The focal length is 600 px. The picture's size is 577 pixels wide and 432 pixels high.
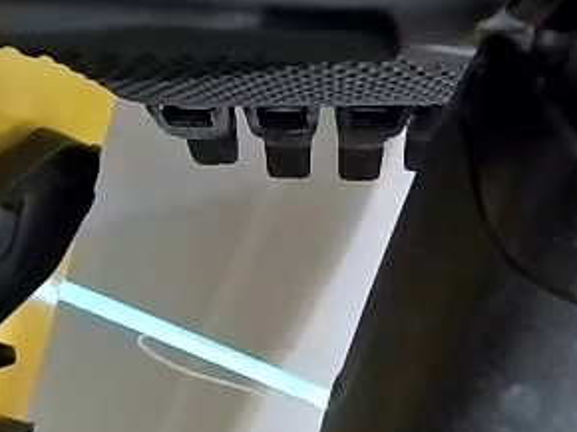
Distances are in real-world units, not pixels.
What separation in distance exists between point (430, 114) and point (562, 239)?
0.055m

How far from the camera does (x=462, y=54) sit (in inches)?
2.79

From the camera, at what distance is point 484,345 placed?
6.7 cm

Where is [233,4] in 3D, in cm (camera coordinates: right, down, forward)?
(-0.6, -2.3, 6.5)

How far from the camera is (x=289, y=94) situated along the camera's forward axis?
3.88 inches

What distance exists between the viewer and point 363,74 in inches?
3.56

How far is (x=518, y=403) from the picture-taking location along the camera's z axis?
6.8cm

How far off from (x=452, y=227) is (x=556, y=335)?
0.016 m

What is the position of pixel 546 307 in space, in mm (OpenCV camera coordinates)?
(28, 10, 62)

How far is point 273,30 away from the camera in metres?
0.067

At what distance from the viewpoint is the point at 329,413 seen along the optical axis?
0.090 metres

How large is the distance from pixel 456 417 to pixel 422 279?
0.018 metres

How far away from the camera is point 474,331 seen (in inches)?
2.63

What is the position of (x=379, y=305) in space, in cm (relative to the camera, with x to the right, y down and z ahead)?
(1.2, 1.2, 7.8)

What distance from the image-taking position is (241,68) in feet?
0.295
